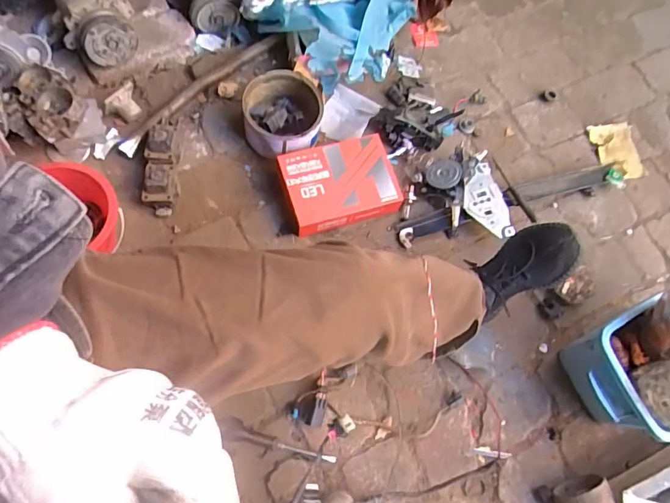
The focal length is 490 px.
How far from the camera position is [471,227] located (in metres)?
0.98

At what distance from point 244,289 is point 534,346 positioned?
0.67m

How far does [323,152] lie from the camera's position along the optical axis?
940 millimetres

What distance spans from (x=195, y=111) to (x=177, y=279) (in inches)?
25.21

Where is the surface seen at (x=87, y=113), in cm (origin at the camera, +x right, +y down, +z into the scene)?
(-46.0, -25.7, 90.4)

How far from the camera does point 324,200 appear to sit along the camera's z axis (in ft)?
3.00

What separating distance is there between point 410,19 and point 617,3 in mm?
605

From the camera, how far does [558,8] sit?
1.26 metres

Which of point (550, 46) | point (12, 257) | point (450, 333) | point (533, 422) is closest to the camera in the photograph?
point (12, 257)

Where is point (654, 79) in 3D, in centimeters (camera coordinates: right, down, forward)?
(78.8, -42.4, 119.8)

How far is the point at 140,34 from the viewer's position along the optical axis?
100.8 centimetres

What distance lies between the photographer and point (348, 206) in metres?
0.91

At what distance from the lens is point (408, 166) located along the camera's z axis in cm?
103.1

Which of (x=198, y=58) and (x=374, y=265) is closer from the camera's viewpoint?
(x=374, y=265)

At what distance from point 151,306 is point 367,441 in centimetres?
53.5

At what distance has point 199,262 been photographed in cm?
46.9

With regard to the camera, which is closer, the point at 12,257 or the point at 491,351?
the point at 12,257

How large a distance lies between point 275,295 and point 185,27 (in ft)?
2.69

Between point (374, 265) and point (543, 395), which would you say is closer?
point (374, 265)

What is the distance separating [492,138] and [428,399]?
57.7 centimetres

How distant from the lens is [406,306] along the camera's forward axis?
0.57 meters

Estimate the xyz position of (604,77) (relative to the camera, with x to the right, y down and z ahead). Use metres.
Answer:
(0.653, -0.422, 1.177)

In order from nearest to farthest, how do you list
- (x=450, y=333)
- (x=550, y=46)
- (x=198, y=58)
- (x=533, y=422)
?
1. (x=450, y=333)
2. (x=533, y=422)
3. (x=198, y=58)
4. (x=550, y=46)
